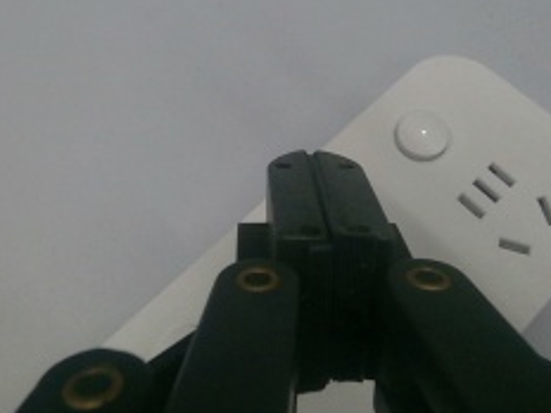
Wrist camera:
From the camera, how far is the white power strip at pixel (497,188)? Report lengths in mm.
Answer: Roughly 136 millimetres
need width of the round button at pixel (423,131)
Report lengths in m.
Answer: Roughly 0.015 metres
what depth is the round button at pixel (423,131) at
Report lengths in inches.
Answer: Roughly 5.6 inches
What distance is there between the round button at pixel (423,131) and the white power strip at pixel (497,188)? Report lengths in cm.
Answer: Roughly 2.4 centimetres
